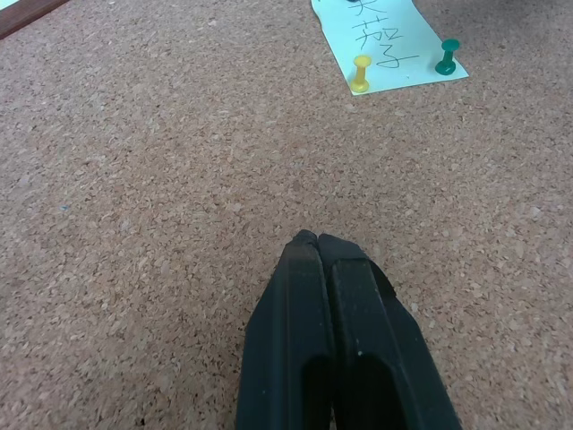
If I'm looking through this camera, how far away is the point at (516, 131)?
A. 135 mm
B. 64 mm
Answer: A.
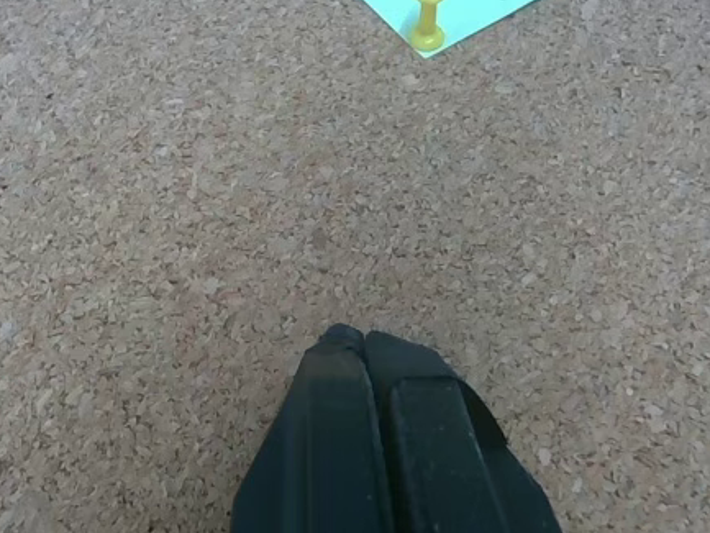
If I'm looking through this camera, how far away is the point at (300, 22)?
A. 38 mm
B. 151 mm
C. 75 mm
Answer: B.
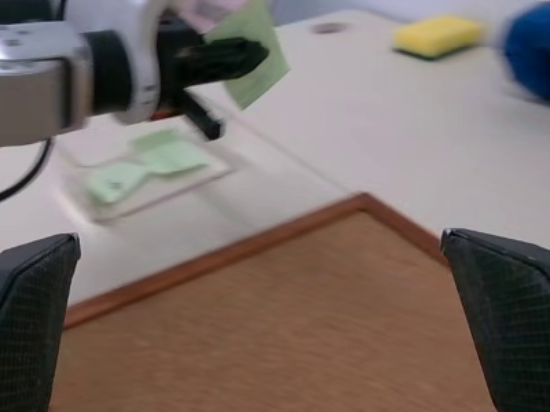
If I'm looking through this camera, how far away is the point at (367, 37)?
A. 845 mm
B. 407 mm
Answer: A.
